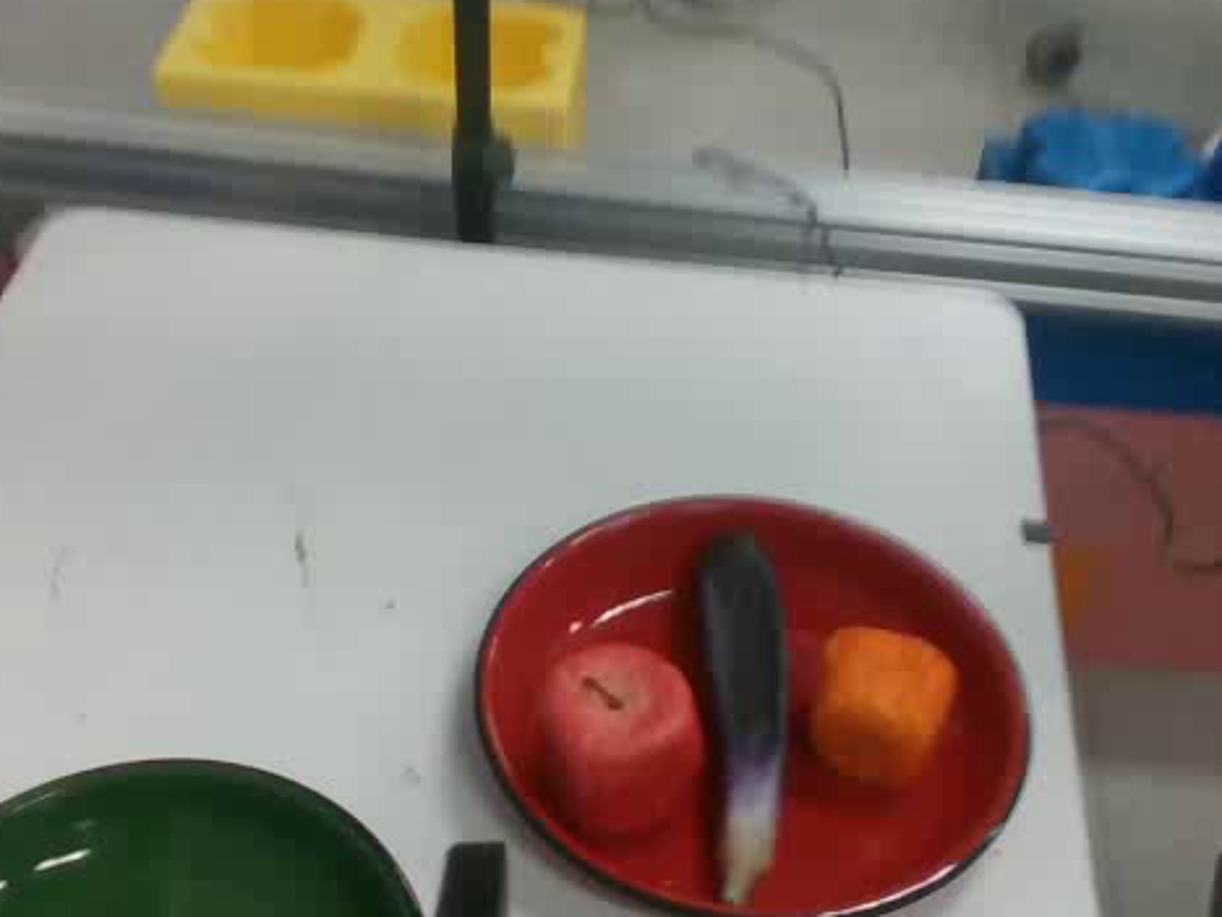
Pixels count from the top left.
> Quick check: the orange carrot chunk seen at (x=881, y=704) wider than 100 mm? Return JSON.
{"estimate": false}
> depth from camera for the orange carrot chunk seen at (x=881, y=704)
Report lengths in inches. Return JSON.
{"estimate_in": 26.0}
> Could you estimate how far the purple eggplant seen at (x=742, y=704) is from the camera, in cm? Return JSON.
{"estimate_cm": 69.0}
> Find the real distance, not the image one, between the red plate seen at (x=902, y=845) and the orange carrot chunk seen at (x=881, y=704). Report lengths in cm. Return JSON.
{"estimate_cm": 6.4}
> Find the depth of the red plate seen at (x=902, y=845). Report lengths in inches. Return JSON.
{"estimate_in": 26.5}
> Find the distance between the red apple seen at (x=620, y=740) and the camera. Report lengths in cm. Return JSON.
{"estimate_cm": 63.1}
